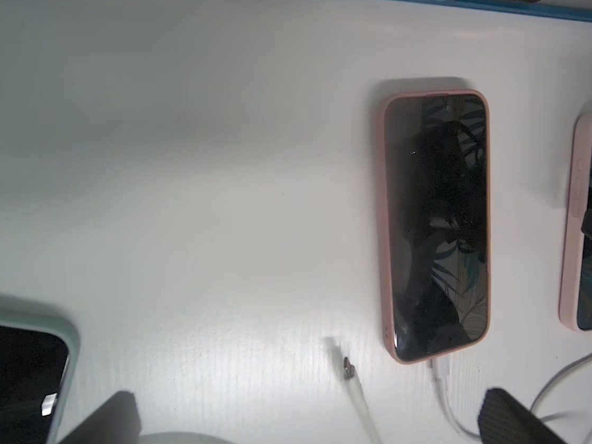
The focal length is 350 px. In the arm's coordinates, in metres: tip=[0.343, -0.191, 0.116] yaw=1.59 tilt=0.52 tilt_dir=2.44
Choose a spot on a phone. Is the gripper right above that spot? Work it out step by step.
Phone: pixel (430, 126)
Going straight down, the gripper lands at: (243, 290)
Error right in the picture ~ 0.106 m
Error up in the picture ~ 0.081 m
Picture right, in the arm's axes = (cos(yaw), sin(yaw)) = (cos(1.59), sin(1.59)) = (-0.019, 1.000)
Picture up, in the arm's axes = (-sin(yaw), cos(yaw)) = (-1.000, -0.019)
Move = error right * picture right + error up * picture up = 0.106 * (-0.019, 1.000) + 0.081 * (-1.000, -0.019) = (-0.083, 0.104) m
Goal = tip + move = (0.343, -0.191) + (-0.083, 0.104) = (0.260, -0.087) m
Distance to move = sqrt((-0.083)**2 + 0.104**2) = 0.133 m
Lined up (within 0.02 m)? 0.133 >= 0.02, so no
